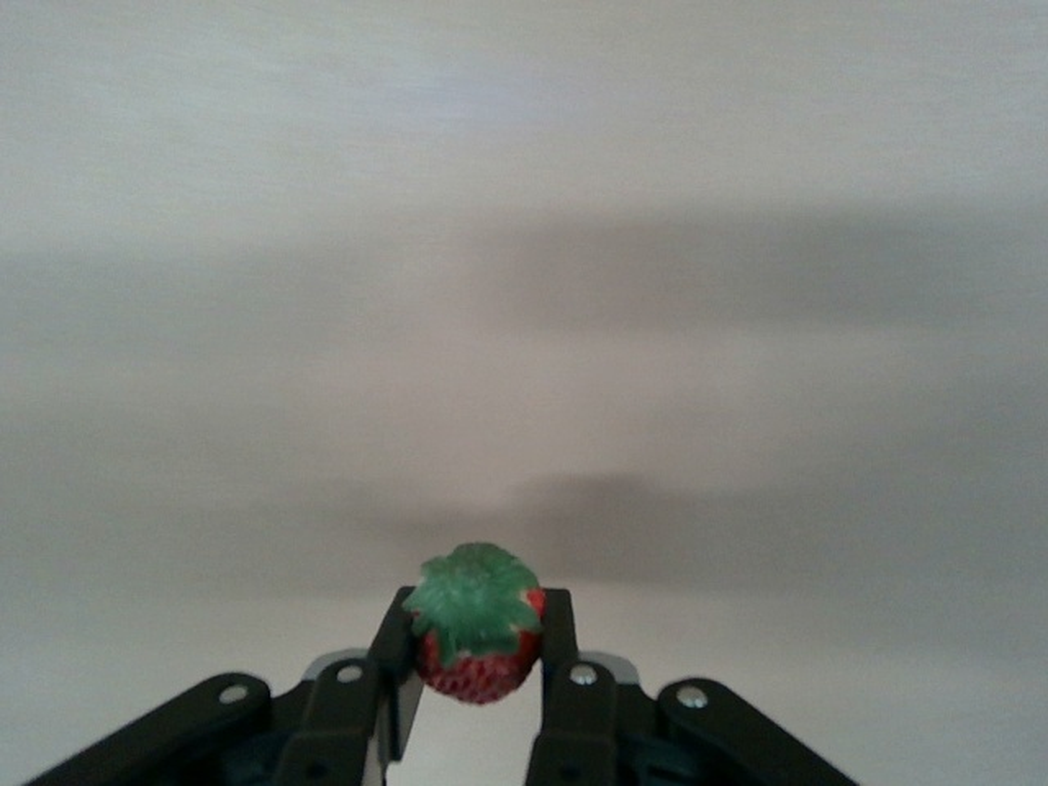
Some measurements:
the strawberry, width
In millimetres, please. ~27mm.
